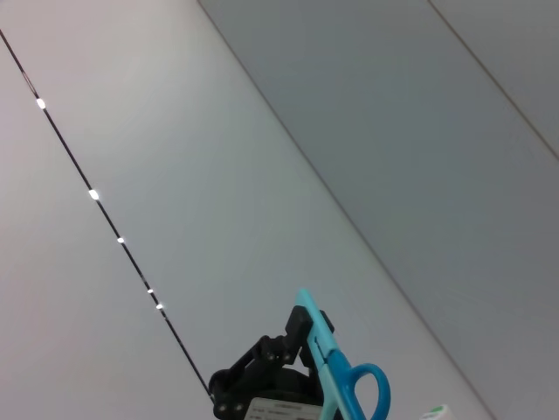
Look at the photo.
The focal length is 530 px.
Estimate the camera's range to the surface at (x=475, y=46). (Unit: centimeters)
It's roughly 54.7 centimeters from the lens.
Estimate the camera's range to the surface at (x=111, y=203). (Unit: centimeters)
It's roughly 89.4 centimeters from the lens.
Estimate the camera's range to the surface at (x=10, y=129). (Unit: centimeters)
It's roughly 91.3 centimeters from the lens.
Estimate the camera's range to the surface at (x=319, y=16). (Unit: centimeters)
It's roughly 73.2 centimeters from the lens.
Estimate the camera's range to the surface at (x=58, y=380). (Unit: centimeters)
It's roughly 76.1 centimeters from the lens.
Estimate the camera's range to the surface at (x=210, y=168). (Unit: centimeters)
It's roughly 93.4 centimeters from the lens.
